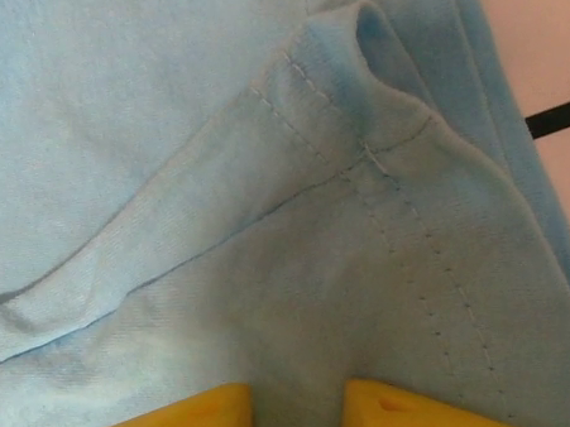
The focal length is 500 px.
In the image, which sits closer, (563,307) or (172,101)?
(563,307)

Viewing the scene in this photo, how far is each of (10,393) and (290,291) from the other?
0.084 meters

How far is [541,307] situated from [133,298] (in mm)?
82

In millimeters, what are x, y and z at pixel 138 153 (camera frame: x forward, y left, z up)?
(113, 33, 13)

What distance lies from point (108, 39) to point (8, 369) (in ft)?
0.284

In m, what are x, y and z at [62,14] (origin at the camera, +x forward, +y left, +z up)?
(0.121, 0.054, 0.048)

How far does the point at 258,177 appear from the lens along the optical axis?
0.320ft

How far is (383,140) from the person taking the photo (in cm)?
9.0

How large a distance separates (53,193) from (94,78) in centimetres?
3.0

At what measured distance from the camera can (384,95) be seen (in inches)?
3.49

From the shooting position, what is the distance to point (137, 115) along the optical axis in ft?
0.369

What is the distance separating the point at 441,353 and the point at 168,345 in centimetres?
5.6

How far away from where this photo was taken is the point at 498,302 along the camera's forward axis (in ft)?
0.280

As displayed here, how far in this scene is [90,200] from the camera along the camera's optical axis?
0.387ft

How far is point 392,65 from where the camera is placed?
90mm

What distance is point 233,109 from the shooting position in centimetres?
10.0

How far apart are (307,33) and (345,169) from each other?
0.026m

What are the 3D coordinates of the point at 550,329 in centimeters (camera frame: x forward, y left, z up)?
(8.2, -4.4, -1.9)

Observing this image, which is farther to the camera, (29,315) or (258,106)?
(29,315)

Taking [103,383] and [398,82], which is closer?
[398,82]

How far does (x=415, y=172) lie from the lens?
89 millimetres
